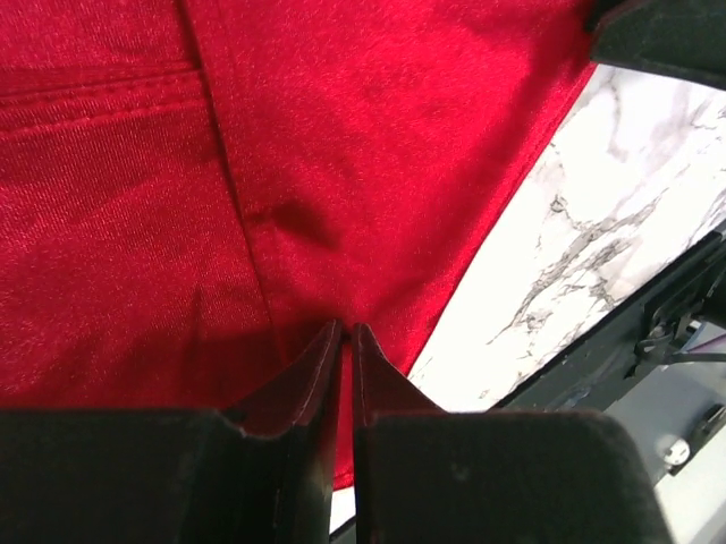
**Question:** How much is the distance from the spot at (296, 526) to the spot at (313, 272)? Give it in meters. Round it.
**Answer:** 0.09 m

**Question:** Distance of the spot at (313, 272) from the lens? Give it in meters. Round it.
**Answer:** 0.14 m

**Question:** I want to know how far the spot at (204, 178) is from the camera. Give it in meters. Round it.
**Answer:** 0.11 m

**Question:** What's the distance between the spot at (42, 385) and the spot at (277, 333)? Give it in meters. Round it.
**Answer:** 0.06 m

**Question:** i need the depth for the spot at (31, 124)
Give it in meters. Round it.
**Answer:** 0.09 m

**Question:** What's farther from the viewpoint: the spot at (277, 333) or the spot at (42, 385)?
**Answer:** the spot at (277, 333)

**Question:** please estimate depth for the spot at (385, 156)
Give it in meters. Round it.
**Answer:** 0.14 m

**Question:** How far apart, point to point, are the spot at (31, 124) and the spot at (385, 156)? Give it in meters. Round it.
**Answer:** 0.09 m

